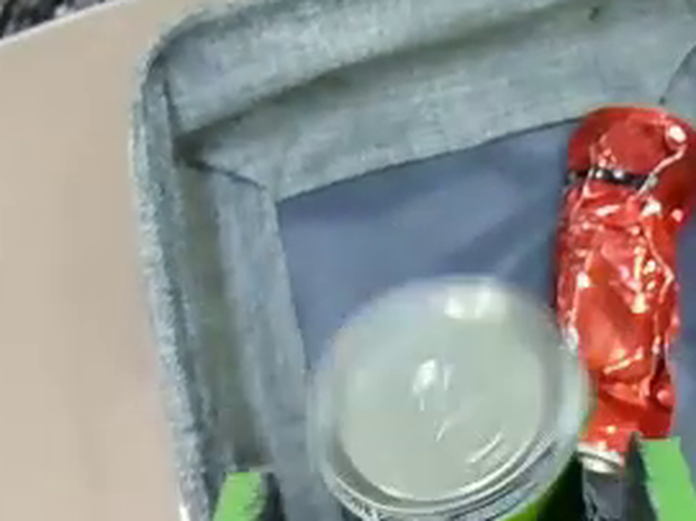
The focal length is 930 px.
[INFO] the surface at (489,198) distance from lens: 13.8 in
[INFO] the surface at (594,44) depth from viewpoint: 13.6 in
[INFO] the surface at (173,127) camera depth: 12.6 in
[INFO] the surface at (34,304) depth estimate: 14.7 in
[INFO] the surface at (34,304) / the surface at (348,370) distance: 9.1 in
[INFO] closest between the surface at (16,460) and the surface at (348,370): the surface at (348,370)
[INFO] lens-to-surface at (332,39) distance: 12.5 in
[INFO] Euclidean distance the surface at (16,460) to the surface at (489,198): 8.4 in
